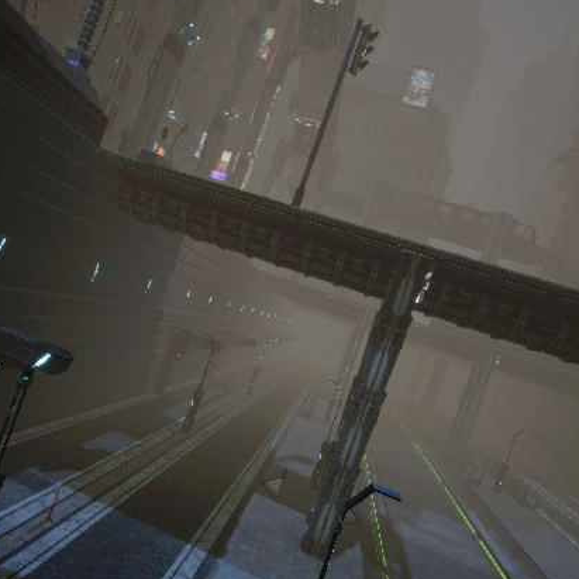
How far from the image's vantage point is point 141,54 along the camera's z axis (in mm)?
33329

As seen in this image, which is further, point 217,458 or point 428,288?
point 217,458

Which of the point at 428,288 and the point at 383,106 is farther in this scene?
the point at 383,106

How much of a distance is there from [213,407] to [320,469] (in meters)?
11.4

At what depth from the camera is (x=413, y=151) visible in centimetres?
7740

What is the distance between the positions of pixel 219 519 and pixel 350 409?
6.53 meters

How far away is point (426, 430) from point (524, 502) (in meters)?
23.0

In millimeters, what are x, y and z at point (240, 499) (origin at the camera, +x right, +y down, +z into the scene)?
(-2196, 9102, 19341)

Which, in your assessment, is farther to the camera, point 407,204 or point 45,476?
point 407,204

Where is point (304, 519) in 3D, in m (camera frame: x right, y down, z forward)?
(0.61, 10.11, 19.86)

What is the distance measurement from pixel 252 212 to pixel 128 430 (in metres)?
13.0

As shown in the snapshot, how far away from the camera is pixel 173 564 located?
43.5ft

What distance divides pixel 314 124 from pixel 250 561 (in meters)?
49.7

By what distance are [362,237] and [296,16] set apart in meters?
41.1

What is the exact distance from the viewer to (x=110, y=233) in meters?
19.5

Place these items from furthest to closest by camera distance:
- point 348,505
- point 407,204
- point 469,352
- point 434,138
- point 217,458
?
point 434,138 → point 407,204 → point 469,352 → point 217,458 → point 348,505

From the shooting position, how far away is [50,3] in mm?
29849

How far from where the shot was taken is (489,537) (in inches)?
1104

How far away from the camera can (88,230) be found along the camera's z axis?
58.7ft

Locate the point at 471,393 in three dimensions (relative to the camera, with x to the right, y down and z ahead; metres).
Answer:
(19.28, 11.22, 50.09)

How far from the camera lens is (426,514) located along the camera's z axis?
30.2 m

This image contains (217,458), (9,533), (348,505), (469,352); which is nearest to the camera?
(348,505)

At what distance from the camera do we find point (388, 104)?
79480mm
